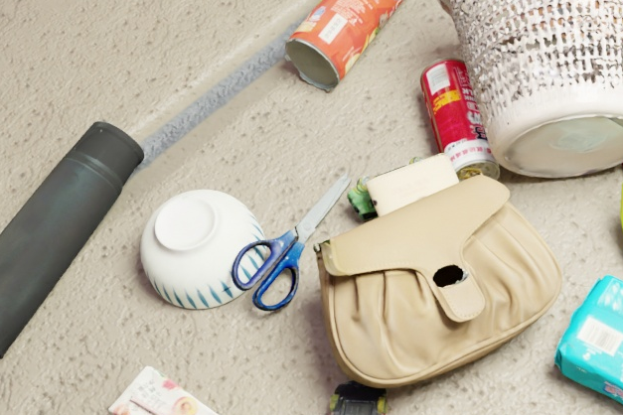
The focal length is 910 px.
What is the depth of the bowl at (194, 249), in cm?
85.2
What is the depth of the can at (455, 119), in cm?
89.6
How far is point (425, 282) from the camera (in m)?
0.72
